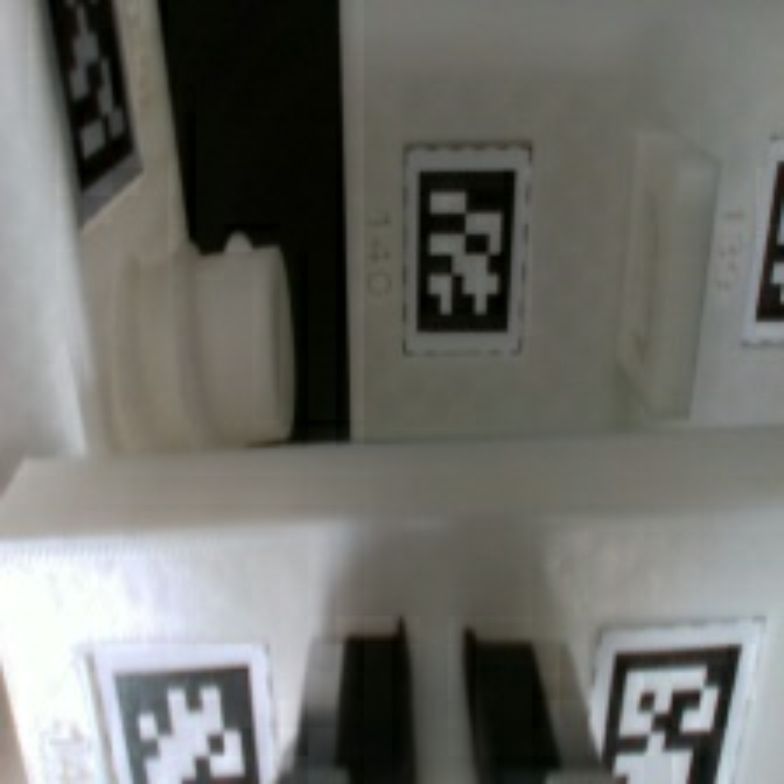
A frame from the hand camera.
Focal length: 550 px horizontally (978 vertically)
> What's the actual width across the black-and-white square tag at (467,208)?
2.4cm
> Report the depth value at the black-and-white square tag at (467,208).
11.3cm
